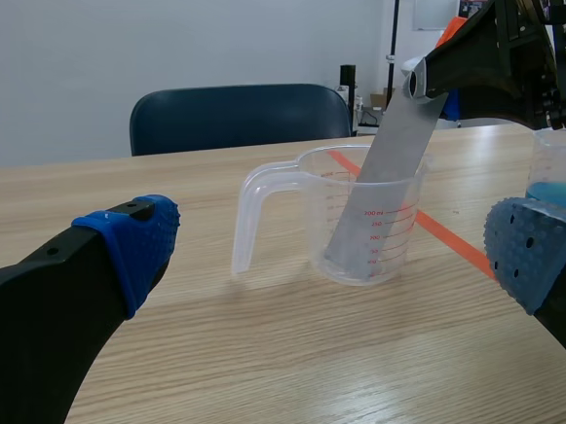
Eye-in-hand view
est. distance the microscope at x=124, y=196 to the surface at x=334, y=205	no microscope in this image
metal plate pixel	x=374, y=187
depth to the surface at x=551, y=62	20.9 centimetres
